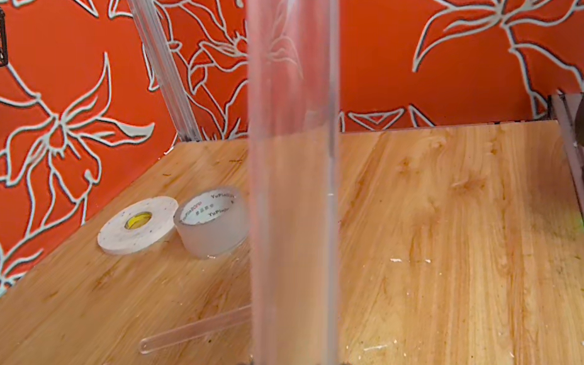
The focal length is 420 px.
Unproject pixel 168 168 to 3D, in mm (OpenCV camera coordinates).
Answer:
(-236, -28, 825)

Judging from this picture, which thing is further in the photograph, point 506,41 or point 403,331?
point 506,41

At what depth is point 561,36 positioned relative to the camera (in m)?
0.608

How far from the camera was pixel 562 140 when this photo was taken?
55.2 cm

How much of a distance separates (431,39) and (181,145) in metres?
0.538

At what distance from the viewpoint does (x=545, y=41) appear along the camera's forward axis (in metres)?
0.619

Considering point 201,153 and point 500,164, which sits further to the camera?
point 201,153

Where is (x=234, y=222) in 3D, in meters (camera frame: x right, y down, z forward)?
(-0.072, 0.045, 0.549)

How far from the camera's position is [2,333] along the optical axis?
0.540m

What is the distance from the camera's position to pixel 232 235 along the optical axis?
0.548 meters

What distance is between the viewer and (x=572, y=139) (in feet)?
1.793

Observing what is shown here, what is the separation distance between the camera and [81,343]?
19.15 inches

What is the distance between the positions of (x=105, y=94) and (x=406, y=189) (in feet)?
1.902

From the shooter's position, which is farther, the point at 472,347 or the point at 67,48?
the point at 67,48

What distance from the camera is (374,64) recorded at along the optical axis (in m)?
0.736

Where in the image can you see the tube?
[292, 111]

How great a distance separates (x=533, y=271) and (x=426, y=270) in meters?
0.097

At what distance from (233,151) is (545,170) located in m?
0.518
